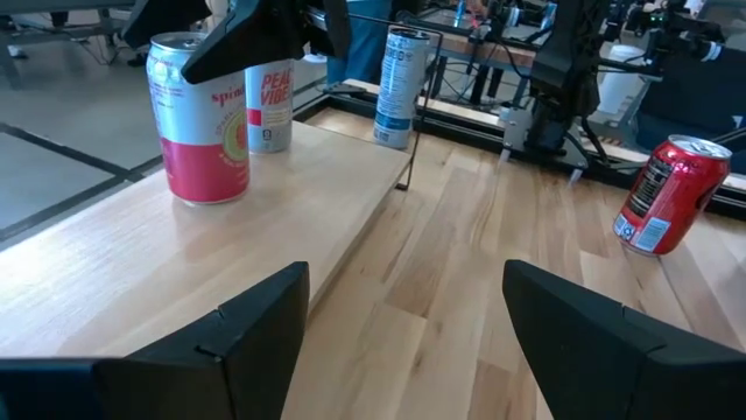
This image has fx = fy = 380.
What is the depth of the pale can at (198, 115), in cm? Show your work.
Actual size ≈ 12.6 cm
Opposite edges: (192, 33), (205, 203)
Size in pixels = √((205 − 192)² + (203 − 33)²) = 170 px
Distance = focal length × actual size ÷ size in pixels = 380 × 12.6 ÷ 170 = 28.2 cm
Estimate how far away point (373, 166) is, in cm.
41.1
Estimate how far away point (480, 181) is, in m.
0.517
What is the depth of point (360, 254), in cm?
35.9
